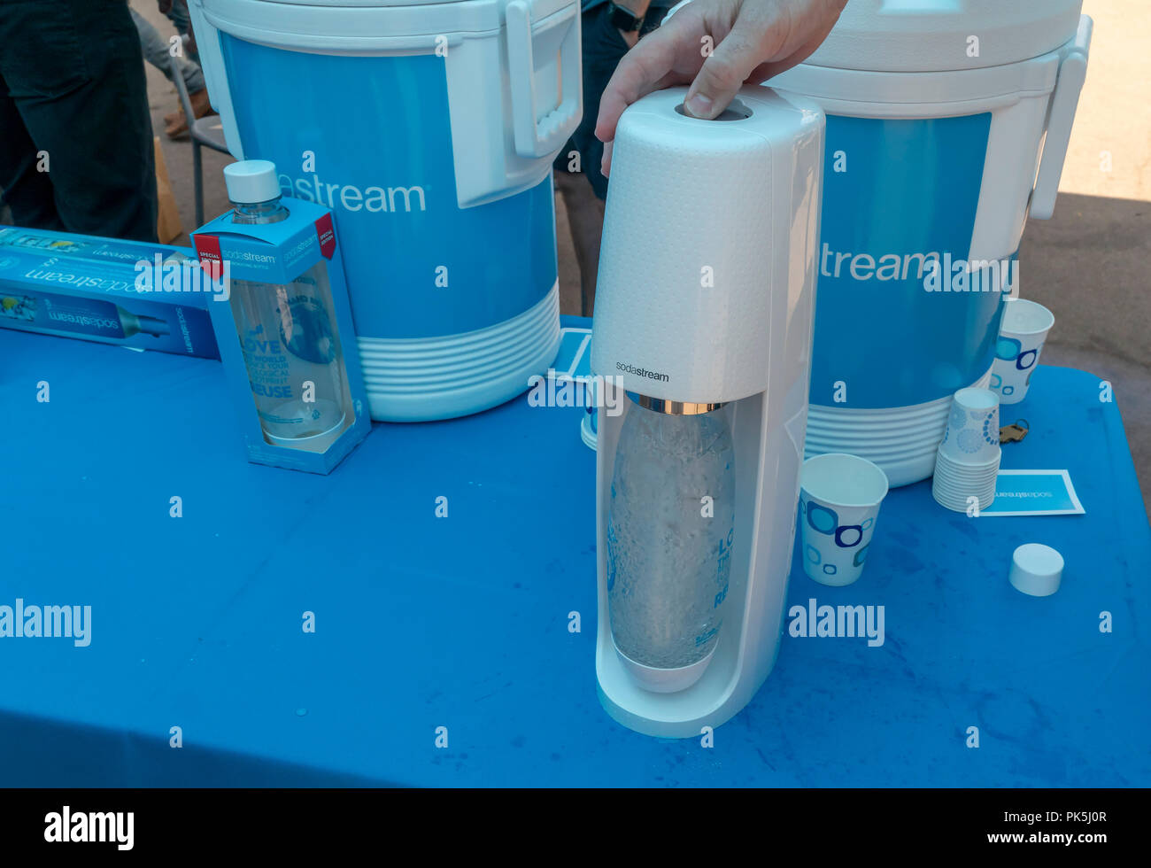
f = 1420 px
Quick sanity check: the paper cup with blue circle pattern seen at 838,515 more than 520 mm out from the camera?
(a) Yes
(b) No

a

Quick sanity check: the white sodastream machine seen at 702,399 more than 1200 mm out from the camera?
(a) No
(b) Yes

a

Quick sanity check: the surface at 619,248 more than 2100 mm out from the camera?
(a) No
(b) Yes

a

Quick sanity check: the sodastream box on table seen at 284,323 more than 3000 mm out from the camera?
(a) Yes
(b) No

b

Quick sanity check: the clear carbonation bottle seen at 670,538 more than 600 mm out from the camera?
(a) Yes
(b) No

a

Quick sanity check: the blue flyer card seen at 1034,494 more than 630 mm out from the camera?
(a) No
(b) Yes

b

